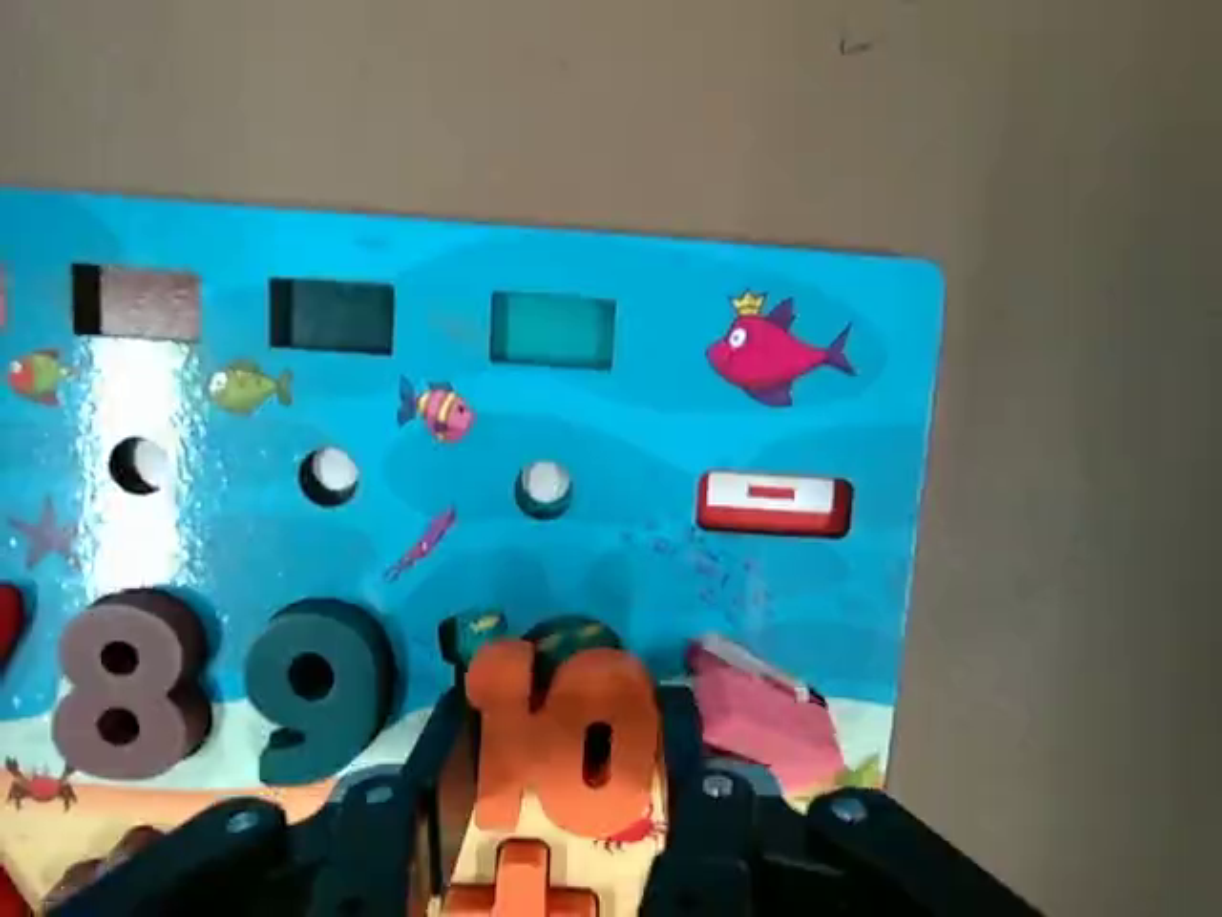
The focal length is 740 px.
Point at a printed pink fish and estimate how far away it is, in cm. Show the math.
Location: (440, 405)
Edges: (399, 408), (473, 415)
Apparent size = sqrt((473 - 399)**2 + (415 - 408)**2) = 74 px
Real size ~ 1.5 cm
Depth = focal length * real size / apparent size = 740 * 1.5 / 74 = 15.0 cm
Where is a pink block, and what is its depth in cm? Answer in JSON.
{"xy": [753, 717], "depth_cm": 15.7}
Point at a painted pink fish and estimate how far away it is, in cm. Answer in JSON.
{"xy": [757, 358], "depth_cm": 15.6}
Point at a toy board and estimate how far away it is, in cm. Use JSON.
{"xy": [298, 434], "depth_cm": 15.3}
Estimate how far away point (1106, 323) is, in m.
0.161
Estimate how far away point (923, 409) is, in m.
0.159
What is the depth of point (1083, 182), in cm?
15.7
